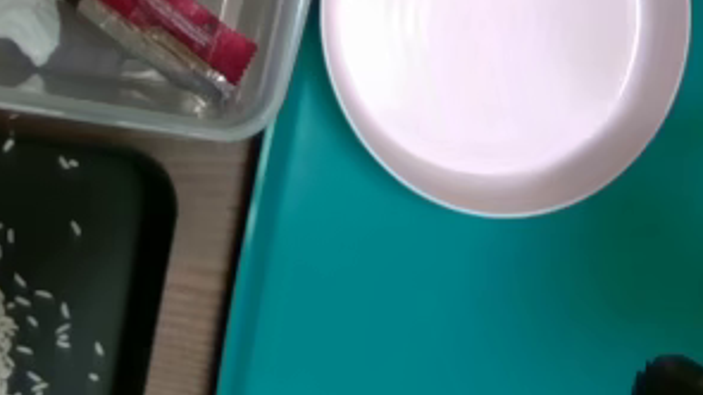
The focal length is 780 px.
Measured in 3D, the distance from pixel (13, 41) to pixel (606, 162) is 28.3 cm.
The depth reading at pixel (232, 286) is 36.0 cm.
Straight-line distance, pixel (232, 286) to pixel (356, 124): 9.4 cm.
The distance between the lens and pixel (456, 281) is 39.6 cm.
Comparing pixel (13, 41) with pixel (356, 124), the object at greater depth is pixel (356, 124).
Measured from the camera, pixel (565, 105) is 39.6 cm away.
